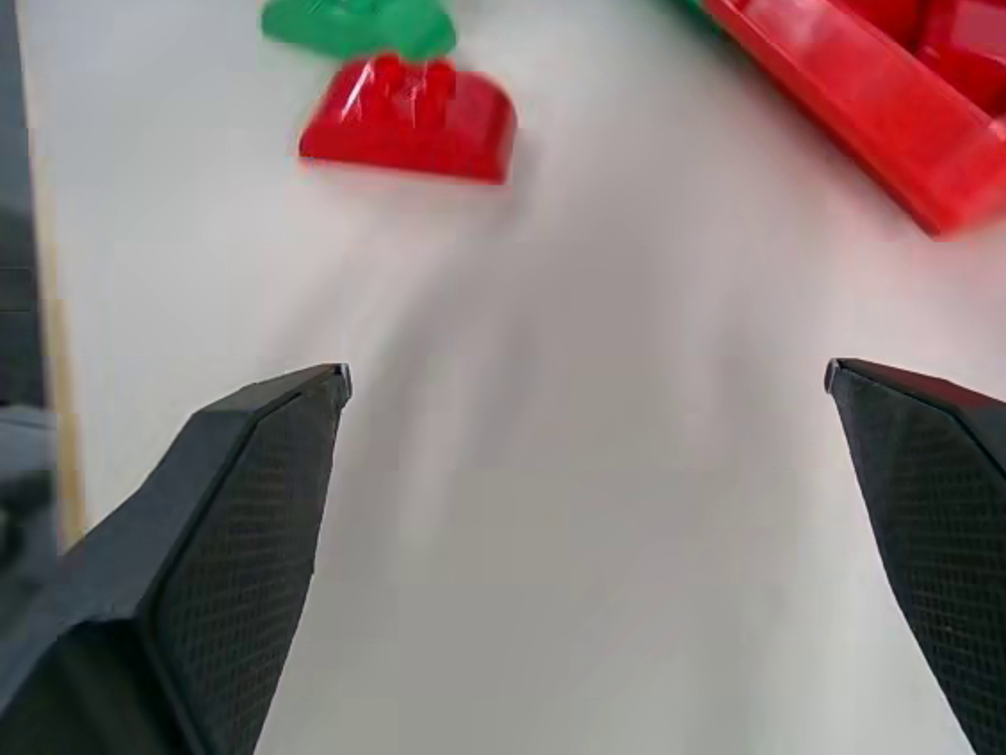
To grasp the red block, what opening width is needed (metres)? A rough figure will do.
approximately 0.03 m

Tell me how long the red block is, end to end. I need it in metres. A rough figure will do.
approximately 0.06 m

Find the distance between the red block and the camera. I need it in metres. A rough figure will do.
approximately 0.20 m

